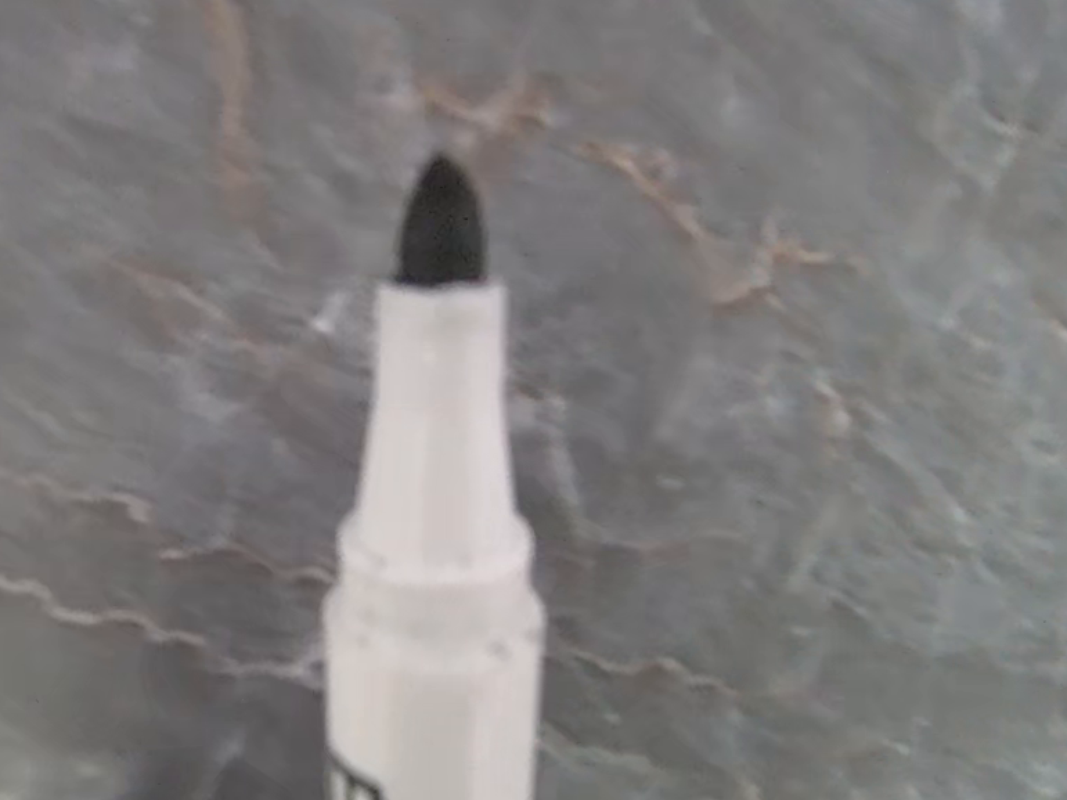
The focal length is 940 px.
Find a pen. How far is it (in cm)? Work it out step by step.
Pixel: (393, 775)
Endpoints: (328, 735), (534, 735)
Size in the image = 534 - 328 = 206 px
Physical size ~ 1.3 cm
Distance from the camera = focal length * physical size / size in the image = 940 * 1.3 / 206 = 5.9 cm
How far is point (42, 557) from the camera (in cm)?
9.0
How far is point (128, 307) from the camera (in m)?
0.089
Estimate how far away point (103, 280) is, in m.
0.088
